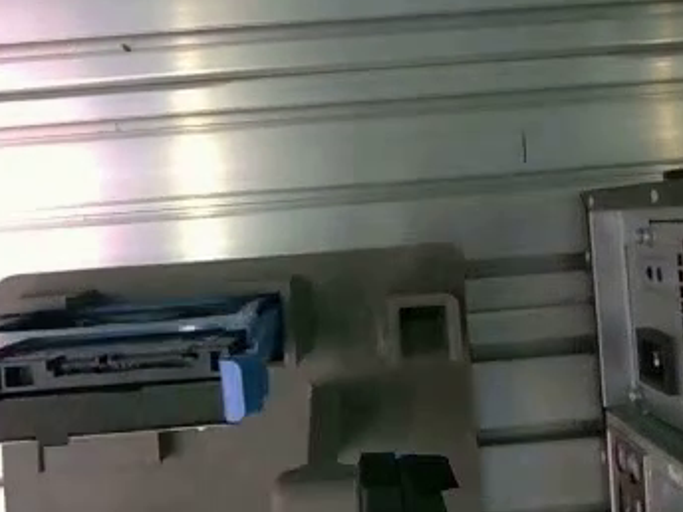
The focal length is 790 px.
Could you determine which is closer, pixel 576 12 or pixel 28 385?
pixel 28 385

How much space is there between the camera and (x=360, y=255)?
368 mm

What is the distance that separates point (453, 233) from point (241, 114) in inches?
4.54

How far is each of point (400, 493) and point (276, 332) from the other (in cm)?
17.9

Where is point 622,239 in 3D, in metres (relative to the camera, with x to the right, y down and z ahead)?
(0.129, -0.008, 0.359)

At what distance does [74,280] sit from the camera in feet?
1.209

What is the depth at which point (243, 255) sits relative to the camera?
373 mm

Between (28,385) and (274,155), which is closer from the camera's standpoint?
(28,385)

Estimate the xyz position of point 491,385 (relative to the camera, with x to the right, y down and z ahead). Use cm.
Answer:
(7.1, 6.1, 37.6)

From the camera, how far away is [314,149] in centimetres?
37.1

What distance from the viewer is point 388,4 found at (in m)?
0.368

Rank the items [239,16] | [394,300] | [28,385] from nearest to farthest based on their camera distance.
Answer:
[28,385], [394,300], [239,16]

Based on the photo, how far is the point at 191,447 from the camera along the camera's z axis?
0.366 meters

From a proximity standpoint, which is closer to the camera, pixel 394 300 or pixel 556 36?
pixel 394 300

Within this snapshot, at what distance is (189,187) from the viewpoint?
1.219 feet

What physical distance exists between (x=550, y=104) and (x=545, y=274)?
81mm

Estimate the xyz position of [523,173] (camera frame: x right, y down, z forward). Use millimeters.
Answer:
(86, -39, 372)

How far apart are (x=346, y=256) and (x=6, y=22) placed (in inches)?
7.73

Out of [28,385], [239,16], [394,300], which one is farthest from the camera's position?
[239,16]

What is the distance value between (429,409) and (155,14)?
22.6cm

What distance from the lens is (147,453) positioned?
1.174 ft

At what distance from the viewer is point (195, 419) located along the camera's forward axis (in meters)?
0.218

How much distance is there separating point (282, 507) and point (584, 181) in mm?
221
